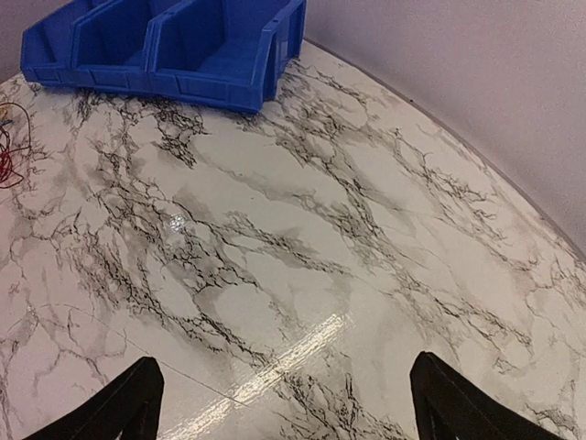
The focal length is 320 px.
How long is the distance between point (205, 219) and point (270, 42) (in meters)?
0.202

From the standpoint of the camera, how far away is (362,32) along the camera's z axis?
452 millimetres

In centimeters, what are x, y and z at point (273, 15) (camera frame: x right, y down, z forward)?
(-2.0, -33.4, 45.0)

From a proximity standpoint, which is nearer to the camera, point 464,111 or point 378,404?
point 378,404

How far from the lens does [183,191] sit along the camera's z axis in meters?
0.312

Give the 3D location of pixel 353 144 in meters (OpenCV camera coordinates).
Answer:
(0.082, -0.088, 0.367)

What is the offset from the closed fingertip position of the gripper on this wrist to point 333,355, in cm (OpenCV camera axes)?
(3.7, 5.6, 13.8)

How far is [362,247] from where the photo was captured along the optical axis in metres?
0.288

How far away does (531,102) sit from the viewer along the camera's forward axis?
11.68 inches

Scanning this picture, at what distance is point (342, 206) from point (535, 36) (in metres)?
0.318

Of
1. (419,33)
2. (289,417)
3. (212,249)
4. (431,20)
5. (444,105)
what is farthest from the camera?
(444,105)

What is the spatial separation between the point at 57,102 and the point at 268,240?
0.432 m

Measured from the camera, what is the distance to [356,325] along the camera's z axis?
246mm

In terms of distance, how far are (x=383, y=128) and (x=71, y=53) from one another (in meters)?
0.462

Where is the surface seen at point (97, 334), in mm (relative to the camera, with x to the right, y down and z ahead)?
(-159, 99, 223)

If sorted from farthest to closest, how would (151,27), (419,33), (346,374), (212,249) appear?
1. (419,33)
2. (151,27)
3. (212,249)
4. (346,374)

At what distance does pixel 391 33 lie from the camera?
412mm

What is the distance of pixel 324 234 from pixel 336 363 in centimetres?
11.8

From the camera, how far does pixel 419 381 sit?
0.088 metres

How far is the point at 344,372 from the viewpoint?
0.224 metres

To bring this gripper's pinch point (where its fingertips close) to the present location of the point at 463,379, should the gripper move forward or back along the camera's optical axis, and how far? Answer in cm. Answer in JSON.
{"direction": "back", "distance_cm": 2.2}

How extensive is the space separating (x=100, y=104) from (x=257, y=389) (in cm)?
43.2

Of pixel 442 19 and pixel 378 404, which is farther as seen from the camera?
pixel 442 19

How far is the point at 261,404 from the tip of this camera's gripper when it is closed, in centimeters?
14.4

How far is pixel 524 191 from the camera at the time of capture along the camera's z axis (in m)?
0.355

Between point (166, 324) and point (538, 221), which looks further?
point (538, 221)

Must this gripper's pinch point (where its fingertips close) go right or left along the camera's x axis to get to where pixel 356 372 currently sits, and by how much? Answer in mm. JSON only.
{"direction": "right", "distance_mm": 55}
